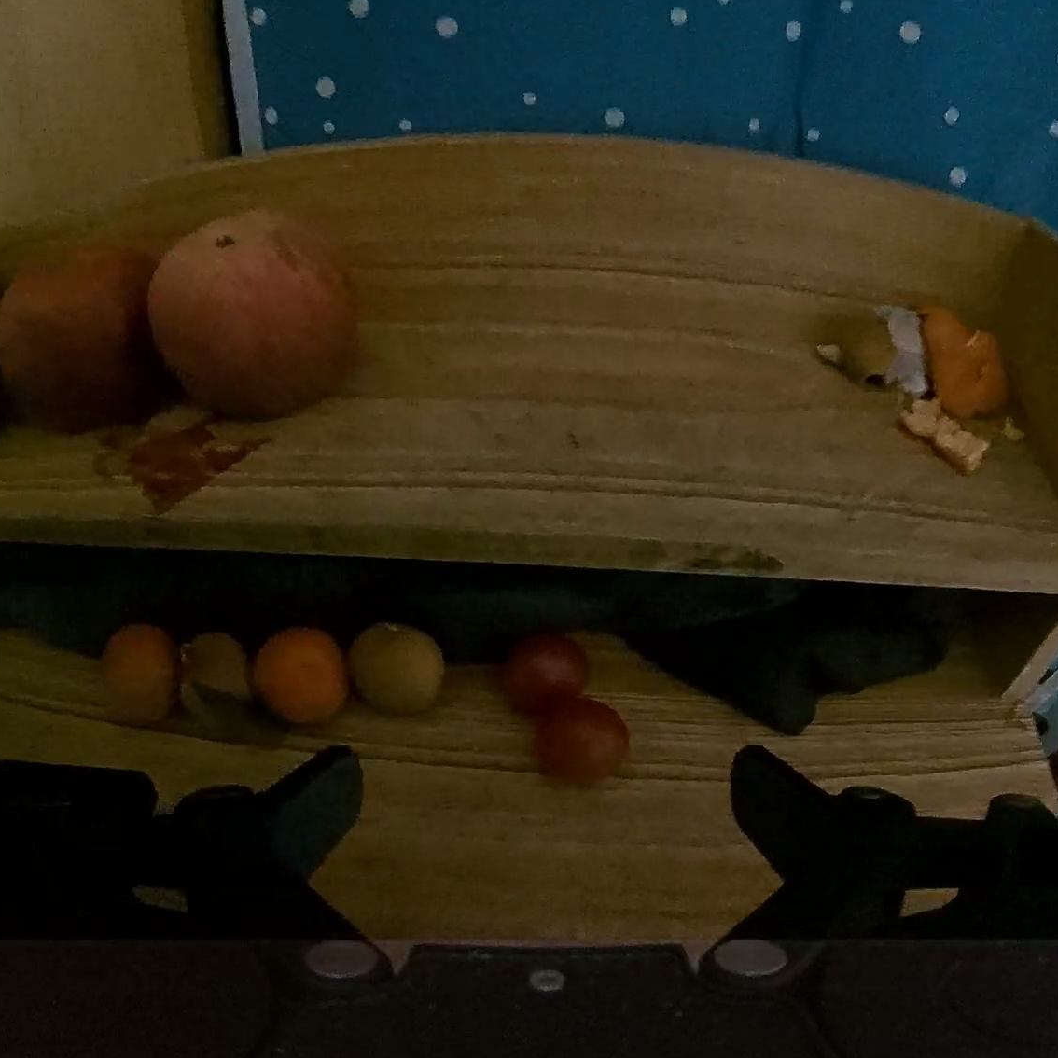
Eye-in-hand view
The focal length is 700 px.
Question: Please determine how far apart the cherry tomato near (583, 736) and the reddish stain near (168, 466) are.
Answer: About 14.6 centimetres

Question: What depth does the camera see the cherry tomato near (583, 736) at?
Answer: About 18.7 centimetres

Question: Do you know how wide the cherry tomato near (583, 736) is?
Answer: About 2.6 centimetres

